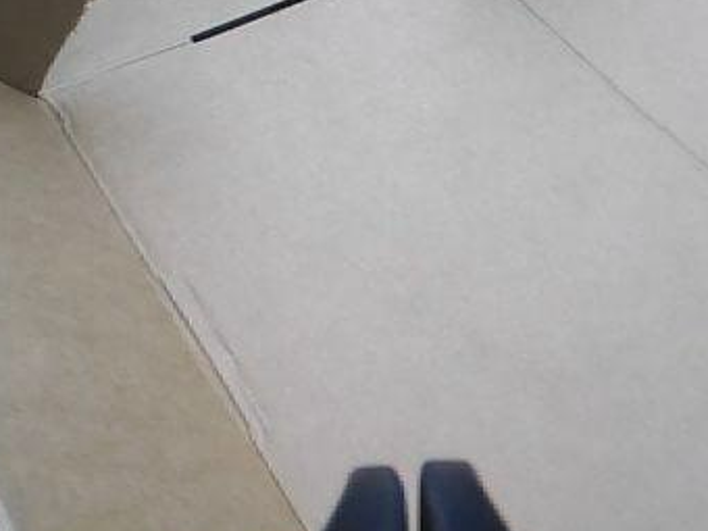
quick q: point 706,128 farther from cam than point 94,425?
[1] Yes
[2] No
1
Which sits closer to the camera, point 407,161 or point 686,450, in this frame?
[1] point 407,161
[2] point 686,450
2
how far point 407,161 from point 98,119
[1] 0.207m
[2] 0.114m
2
Camera-to-point 323,463 range?
[1] 0.289m
[2] 0.526m
1
